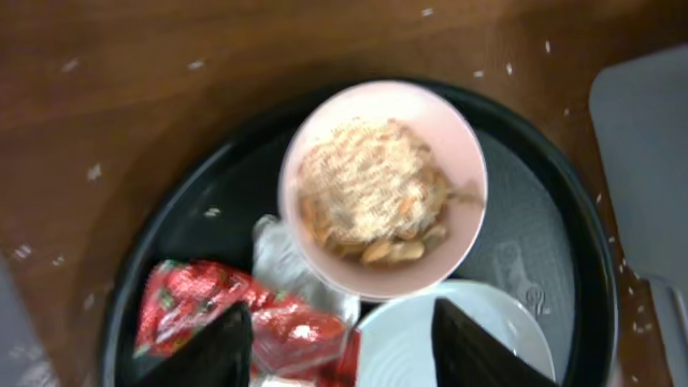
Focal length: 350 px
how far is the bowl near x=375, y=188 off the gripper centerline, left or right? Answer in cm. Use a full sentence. I need to move sideways to line up with the bowl near x=375, y=188, and the move is 1.9 cm to the right.
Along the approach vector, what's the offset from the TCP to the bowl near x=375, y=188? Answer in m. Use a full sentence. Ignoring sideways offset, the bowl near x=375, y=188 is ahead of the fingertips along the gripper's axis by 0.122 m.
